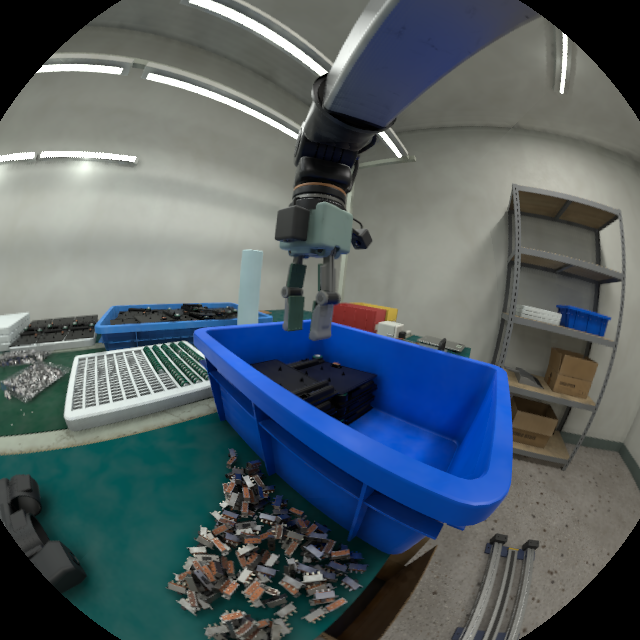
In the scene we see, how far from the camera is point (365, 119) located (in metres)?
0.138

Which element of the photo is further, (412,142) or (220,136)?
(412,142)

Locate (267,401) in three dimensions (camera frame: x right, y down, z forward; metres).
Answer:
(-0.041, 0.064, 0.167)

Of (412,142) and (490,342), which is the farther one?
(412,142)

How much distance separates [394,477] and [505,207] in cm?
211.1

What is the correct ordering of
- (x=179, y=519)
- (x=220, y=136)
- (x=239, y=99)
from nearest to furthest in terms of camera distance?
(x=179, y=519) → (x=239, y=99) → (x=220, y=136)

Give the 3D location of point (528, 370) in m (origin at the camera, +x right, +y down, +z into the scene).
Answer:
(1.658, 0.402, 1.234)

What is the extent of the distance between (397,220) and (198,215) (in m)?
1.664

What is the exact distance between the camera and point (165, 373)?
0.391m

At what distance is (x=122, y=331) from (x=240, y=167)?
4.350 feet

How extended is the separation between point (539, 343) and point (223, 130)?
2765 millimetres

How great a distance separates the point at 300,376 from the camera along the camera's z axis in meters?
0.355

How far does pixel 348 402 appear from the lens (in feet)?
1.091

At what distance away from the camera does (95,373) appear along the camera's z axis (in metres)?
0.296

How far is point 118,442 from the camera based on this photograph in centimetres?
19.4

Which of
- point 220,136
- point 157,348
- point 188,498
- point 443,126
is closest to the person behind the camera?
point 188,498

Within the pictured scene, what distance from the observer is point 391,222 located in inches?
75.96

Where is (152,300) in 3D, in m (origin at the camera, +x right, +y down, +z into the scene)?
(-0.937, -0.109, 1.028)

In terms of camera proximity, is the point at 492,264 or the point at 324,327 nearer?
the point at 324,327

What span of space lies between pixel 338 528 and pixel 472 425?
0.235 metres

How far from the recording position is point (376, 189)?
6.493 ft

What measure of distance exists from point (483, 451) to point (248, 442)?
27.3cm

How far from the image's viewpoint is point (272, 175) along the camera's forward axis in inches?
57.09
